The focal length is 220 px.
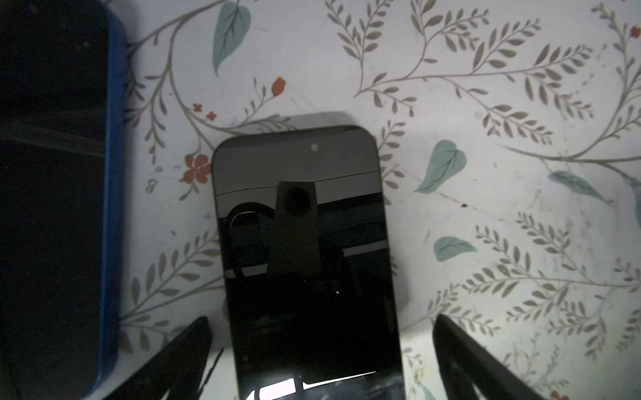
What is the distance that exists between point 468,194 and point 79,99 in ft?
0.572

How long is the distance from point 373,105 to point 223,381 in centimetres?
13.6

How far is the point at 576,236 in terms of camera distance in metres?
0.123

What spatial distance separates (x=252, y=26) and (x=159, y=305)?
123 millimetres

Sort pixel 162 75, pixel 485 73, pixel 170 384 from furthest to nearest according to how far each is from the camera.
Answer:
pixel 485 73 → pixel 162 75 → pixel 170 384

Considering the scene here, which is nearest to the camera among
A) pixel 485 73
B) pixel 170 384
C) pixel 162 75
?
pixel 170 384

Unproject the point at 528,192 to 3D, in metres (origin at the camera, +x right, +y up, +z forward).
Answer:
(0.112, 0.004, 0.120)

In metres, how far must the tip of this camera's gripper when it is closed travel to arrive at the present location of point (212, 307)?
0.047

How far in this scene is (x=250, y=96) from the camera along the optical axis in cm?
10.3

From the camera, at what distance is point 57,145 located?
3.34 inches

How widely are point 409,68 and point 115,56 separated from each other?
0.129m

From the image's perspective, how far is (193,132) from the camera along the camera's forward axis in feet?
0.325

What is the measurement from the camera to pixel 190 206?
0.098 metres

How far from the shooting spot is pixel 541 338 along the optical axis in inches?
4.67

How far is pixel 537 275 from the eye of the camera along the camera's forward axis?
119mm

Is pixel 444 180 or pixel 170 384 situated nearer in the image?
pixel 170 384

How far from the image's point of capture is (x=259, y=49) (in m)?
0.104

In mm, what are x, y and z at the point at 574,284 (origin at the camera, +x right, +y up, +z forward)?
(139, -43, 122)

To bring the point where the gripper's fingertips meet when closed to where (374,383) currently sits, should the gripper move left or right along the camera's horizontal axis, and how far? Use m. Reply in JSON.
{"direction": "right", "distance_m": 0.023}

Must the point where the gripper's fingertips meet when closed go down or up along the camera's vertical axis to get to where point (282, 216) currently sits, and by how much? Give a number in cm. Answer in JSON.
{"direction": "up", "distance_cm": 4.4}

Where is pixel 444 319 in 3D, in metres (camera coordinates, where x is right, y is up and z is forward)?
(0.049, -0.044, 0.088)

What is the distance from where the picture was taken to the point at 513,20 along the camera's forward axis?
122mm

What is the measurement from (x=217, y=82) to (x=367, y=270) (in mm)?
102

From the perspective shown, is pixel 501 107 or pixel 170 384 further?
pixel 501 107

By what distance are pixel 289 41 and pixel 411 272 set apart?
11.9 centimetres

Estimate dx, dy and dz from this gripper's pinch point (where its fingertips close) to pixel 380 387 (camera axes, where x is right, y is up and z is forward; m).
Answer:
(0.026, -0.026, 0.002)
